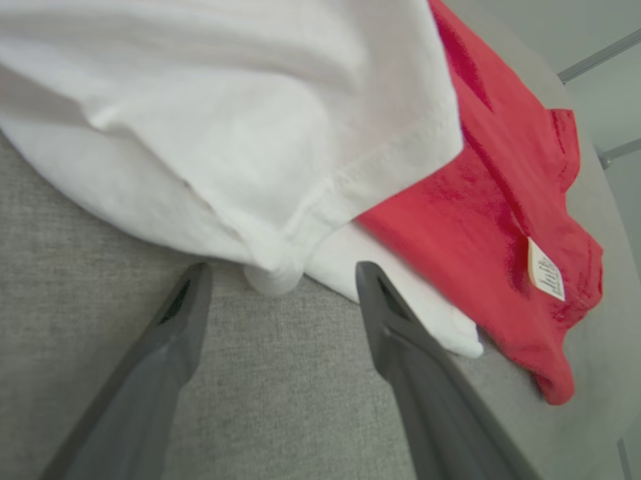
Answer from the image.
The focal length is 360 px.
(1) Let me know the depth of the point at (86, 201). No need to be exact.
Solution: about 90 mm
(2) If you stretched a string from the point at (86, 201) straight to the point at (59, 374), how long would it be? No need to be exact.
Solution: about 44 mm
(3) Of the two, the point at (550, 450) and the point at (288, 215), which is closest to the camera?
Solution: the point at (288, 215)
(4) Report the depth value at the point at (59, 374). No need to be exact.
Solution: about 83 mm
